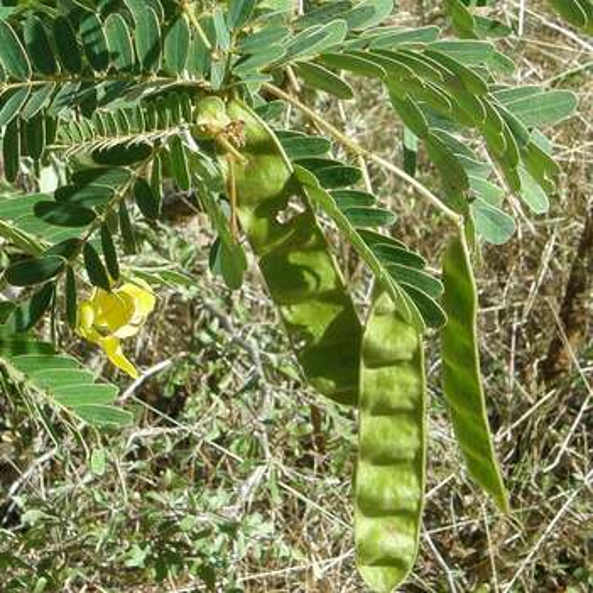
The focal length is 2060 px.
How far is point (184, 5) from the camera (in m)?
0.631
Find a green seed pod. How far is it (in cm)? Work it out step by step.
Position in the image: (391, 448)
Edges: (387, 590), (391, 299)
Apparent span = sqrt((391 - 387)^2 + (590 - 299)^2) = 291 px
True span: about 9.6 cm
Depth = focal length * true span / apparent span = 2060 * 9.6 / 291 = 68.0 cm
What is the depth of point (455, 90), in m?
0.624
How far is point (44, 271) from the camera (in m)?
0.666
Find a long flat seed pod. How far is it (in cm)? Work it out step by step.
Position in the image: (294, 264)
Edges: (233, 102), (348, 402)
Apparent span = sqrt((348 - 233)^2 + (402 - 102)^2) = 321 px
True span: about 10.3 cm
Depth = focal length * true span / apparent span = 2060 * 10.3 / 321 = 66.1 cm
